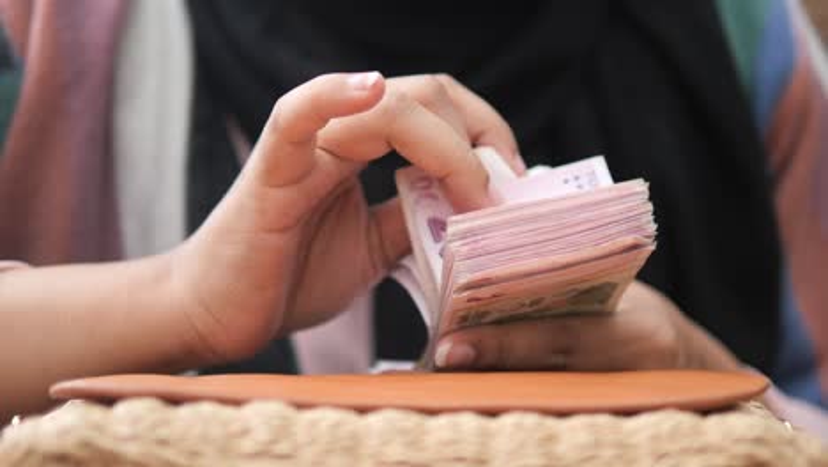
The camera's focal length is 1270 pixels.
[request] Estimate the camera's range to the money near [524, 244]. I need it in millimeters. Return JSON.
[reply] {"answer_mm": 429}
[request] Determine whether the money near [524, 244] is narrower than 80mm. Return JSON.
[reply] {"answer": true}
